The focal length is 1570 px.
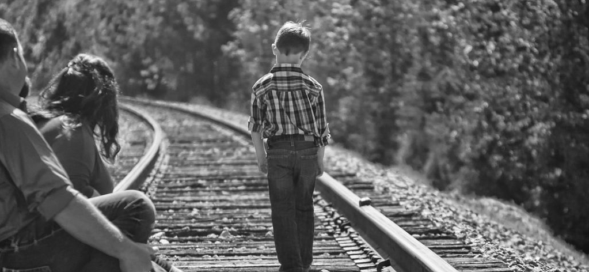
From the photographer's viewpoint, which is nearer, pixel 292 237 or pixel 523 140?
pixel 292 237

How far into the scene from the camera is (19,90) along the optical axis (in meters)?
5.12

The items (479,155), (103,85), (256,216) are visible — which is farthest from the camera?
(479,155)

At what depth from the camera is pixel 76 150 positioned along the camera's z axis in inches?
235

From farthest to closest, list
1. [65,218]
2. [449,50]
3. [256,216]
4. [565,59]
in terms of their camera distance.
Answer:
1. [449,50]
2. [565,59]
3. [256,216]
4. [65,218]

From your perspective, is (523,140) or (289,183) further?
(523,140)

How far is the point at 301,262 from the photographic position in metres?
9.56

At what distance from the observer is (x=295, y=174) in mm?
9376

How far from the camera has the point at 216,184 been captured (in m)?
18.2

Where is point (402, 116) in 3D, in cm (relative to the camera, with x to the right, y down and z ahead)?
(340, -62, 4916)

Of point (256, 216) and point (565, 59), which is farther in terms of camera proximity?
point (565, 59)

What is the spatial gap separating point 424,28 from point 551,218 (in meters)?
20.8

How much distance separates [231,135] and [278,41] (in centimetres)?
2219

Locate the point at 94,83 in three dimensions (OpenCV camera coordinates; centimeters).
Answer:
(-81, -21, 631)

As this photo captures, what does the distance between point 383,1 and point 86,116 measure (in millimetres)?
45122

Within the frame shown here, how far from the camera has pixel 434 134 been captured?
43.7 metres

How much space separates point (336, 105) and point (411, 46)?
914 cm

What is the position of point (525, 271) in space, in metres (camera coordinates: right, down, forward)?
(1.40, 0.82, 9.51)

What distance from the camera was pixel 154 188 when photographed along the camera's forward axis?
17.2 m

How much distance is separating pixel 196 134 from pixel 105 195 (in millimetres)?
26284

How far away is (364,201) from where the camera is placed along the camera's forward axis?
42.2 feet

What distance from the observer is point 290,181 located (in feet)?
30.7

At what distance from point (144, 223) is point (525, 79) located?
1034 inches
